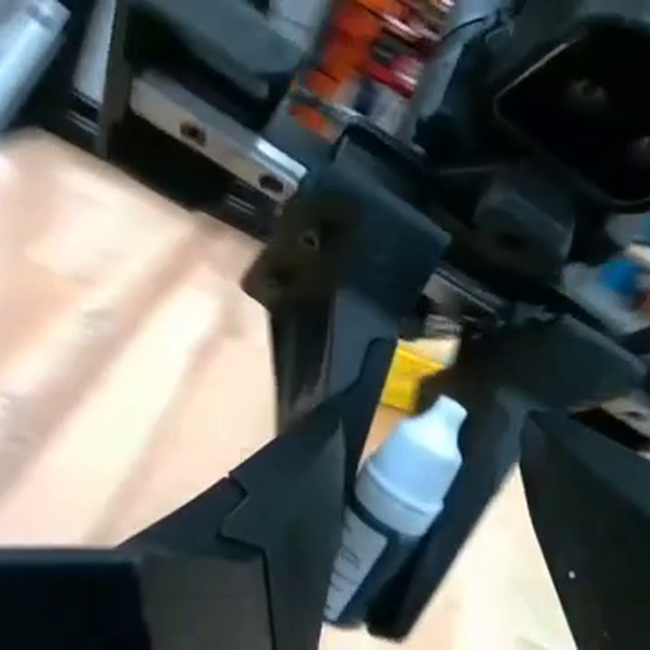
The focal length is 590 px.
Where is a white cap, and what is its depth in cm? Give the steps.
Location: (416, 461)
Edges: (383, 442), (454, 474)
Span in the image = √((454 - 383)² + (474 - 442)²) = 78 px
Real span ≈ 1.4 cm
Distance = focal length · real span / span in the image = 590 · 1.4 / 78 = 10.6 cm
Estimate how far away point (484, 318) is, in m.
0.145
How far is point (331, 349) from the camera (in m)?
0.110
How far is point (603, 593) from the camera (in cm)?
7.5
